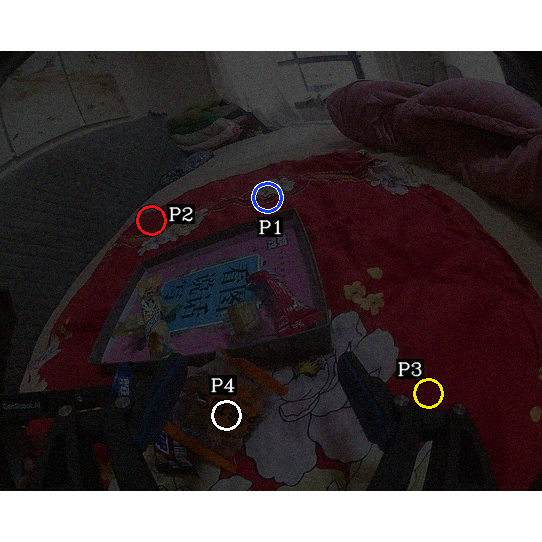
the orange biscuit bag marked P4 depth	12.7 cm
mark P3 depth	11.0 cm
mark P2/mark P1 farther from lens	Mark P2
